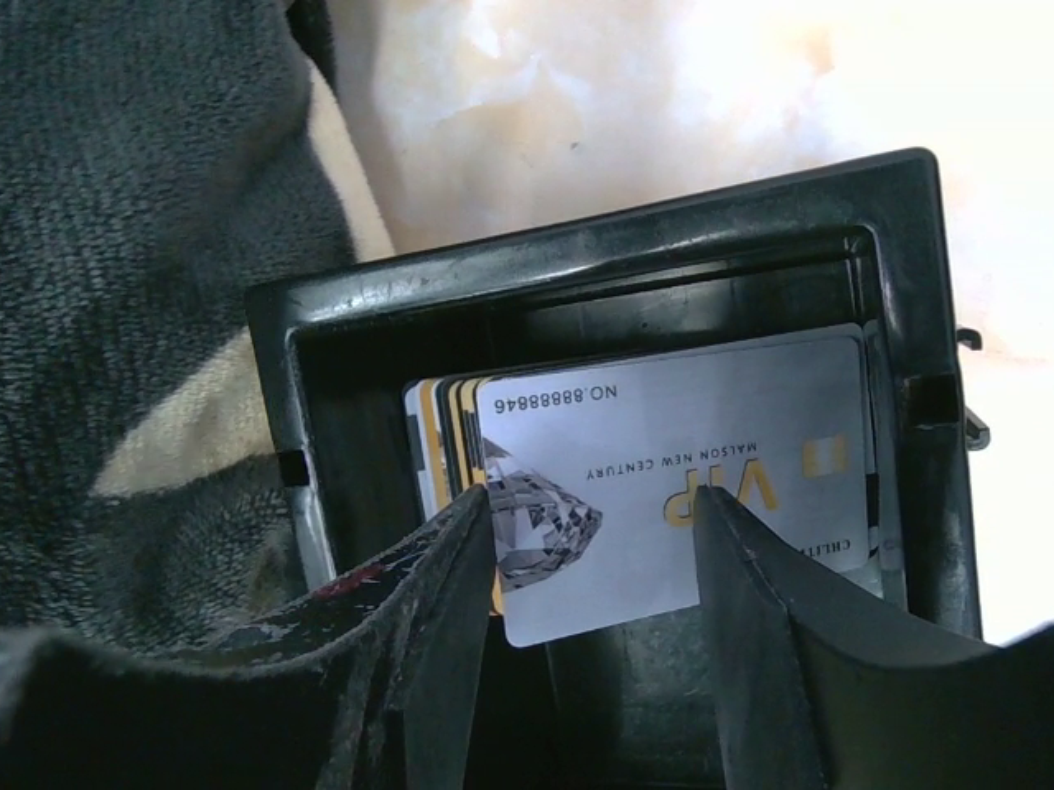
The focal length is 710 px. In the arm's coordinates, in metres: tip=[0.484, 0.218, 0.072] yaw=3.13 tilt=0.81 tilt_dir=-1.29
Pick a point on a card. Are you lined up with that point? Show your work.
Card: at (610, 435)
Going straight down, the gripper lands at: (599, 497)
Error right in the image ~ 0.006 m
Error up in the image ~ 0.015 m
Image right, in the arm's axes = (cos(yaw), sin(yaw)) = (cos(3.13), sin(3.13)) = (-1.000, 0.012)
Image up, in the arm's axes = (-sin(yaw), cos(yaw)) = (-0.012, -1.000)
Move = error right * image right + error up * image up = 0.006 * (-1.000, 0.012) + 0.015 * (-0.012, -1.000) = (-0.006, -0.015) m
Target = tip + move = (0.484, 0.218) + (-0.006, -0.015) = (0.478, 0.203) m
Length of the move = sqrt((-0.006)**2 + (-0.015)**2) = 0.016 m
Lined up (within 0.02 m)? 0.016 < 0.02, so yes
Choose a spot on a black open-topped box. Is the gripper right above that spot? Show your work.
Black open-topped box: at (804, 250)
Going straight down, the gripper lands at: (599, 497)
Error right in the image ~ 0.040 m
Error up in the image ~ 0.048 m
Image right, in the arm's axes = (cos(yaw), sin(yaw)) = (cos(3.13), sin(3.13)) = (-1.000, 0.012)
Image up, in the arm's axes = (-sin(yaw), cos(yaw)) = (-0.012, -1.000)
Move = error right * image right + error up * image up = 0.040 * (-1.000, 0.012) + 0.048 * (-0.012, -1.000) = (-0.041, -0.048) m
Target = tip + move = (0.484, 0.218) + (-0.041, -0.048) = (0.443, 0.170) m
Length of the move = sqrt((-0.041)**2 + (-0.048)**2) = 0.063 m
Lined up (within 0.02 m)? 0.063 >= 0.02, so no
